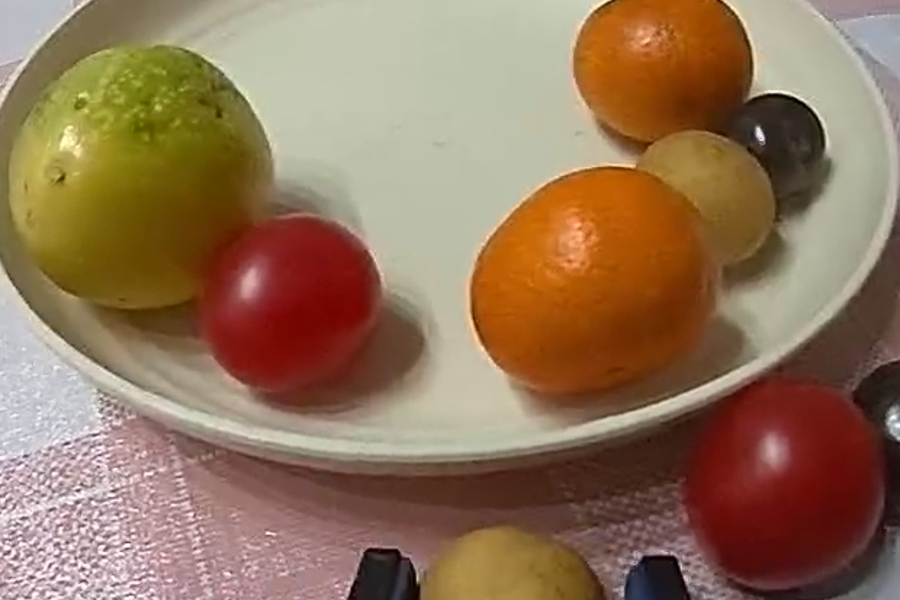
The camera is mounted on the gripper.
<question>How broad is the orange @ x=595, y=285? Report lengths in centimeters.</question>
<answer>About 4.6 centimeters</answer>
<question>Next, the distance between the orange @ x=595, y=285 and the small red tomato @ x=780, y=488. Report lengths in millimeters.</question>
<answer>About 48 millimeters</answer>
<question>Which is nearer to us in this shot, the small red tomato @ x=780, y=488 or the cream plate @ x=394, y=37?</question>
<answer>The small red tomato</answer>
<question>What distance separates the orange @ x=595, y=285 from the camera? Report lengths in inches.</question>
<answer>About 6.3 inches</answer>
